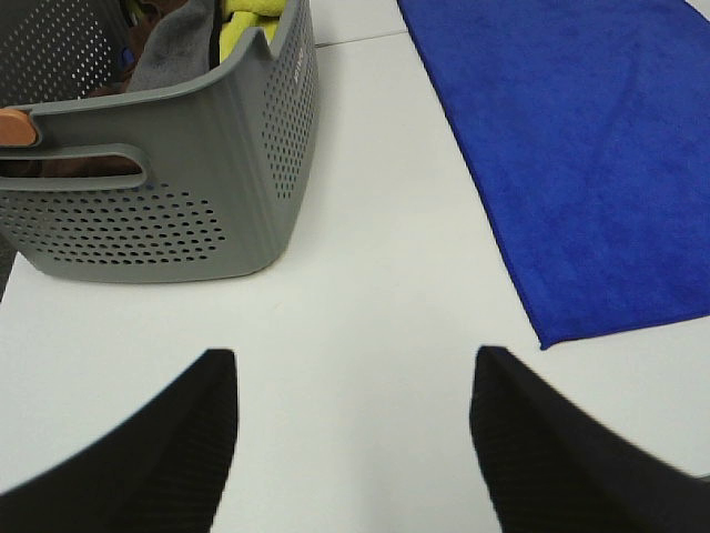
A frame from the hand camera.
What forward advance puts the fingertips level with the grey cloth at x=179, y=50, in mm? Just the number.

407

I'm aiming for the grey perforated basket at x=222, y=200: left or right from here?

left

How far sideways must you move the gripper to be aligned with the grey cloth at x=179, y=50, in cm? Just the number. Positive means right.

-14.5

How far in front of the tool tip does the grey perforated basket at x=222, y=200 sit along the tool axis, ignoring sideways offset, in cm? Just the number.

27.0

